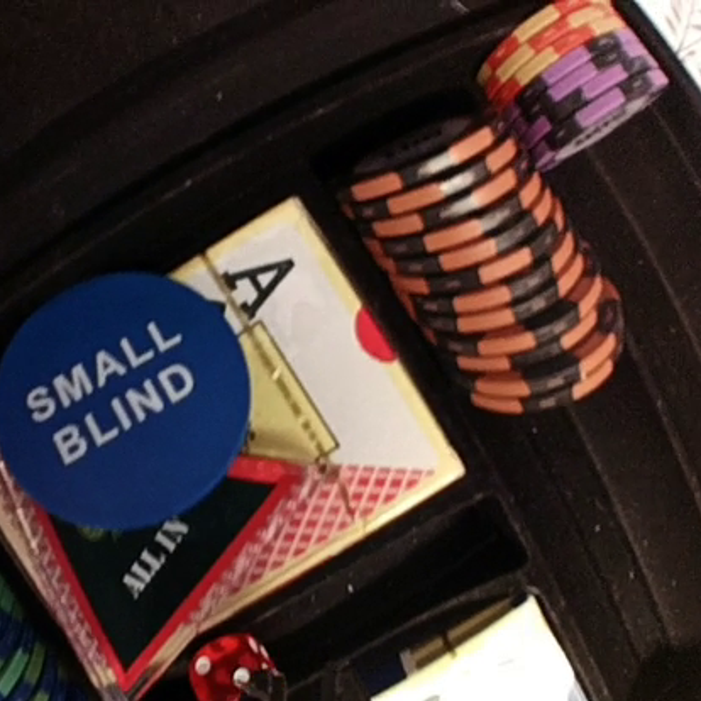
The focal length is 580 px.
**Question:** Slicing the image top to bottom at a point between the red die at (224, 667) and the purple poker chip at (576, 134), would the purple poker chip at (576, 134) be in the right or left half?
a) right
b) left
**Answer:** a

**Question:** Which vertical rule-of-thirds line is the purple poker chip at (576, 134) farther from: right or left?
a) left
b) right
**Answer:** a

